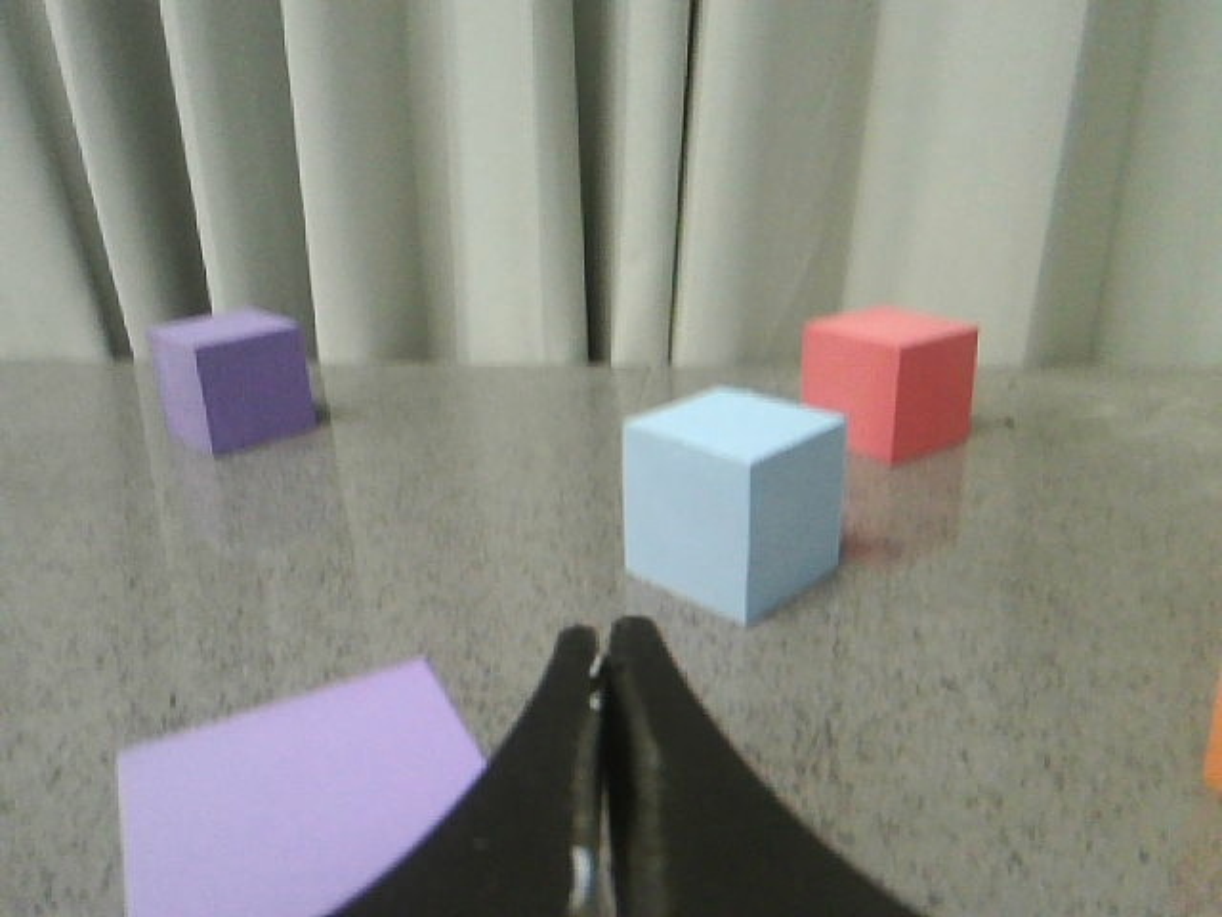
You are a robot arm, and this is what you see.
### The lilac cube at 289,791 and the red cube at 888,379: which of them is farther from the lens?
red cube

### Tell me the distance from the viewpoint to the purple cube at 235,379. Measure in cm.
49.7

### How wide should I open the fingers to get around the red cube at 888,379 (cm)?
8.5

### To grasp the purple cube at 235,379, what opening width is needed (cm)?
8.2

